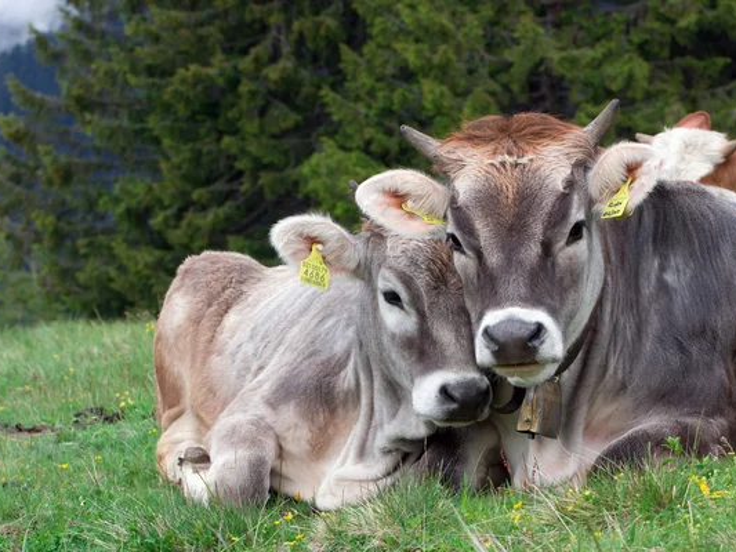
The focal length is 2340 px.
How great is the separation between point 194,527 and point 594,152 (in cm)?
268

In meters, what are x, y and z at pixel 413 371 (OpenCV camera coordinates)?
(0.22, 0.47, 11.52)

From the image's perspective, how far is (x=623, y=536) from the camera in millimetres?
8369

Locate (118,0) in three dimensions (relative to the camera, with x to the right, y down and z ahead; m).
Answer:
(-6.69, -7.38, 62.72)

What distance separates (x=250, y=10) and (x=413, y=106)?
11313 mm

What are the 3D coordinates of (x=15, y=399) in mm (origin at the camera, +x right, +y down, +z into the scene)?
(-2909, 1021, 19353)

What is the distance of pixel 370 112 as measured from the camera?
44912 mm

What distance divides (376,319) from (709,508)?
3.82 metres

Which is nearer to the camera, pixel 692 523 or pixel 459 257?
pixel 692 523

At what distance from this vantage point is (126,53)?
58.2 metres

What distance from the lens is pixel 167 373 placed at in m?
16.2

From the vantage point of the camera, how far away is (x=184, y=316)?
16582mm

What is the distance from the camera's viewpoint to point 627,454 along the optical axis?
10271 mm

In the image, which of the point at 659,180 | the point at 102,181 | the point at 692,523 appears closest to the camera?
the point at 692,523

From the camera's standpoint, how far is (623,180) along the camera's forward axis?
1069cm

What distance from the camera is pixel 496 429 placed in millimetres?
11952

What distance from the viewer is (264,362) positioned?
47.3 feet

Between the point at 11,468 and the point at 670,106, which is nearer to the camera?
the point at 11,468

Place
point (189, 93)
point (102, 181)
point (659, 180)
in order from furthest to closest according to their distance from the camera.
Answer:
point (102, 181)
point (189, 93)
point (659, 180)

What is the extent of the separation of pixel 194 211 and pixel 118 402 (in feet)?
122

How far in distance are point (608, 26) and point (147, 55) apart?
16885 mm

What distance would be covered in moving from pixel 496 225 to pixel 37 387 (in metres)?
10.3

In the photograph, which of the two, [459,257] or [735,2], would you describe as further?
[735,2]
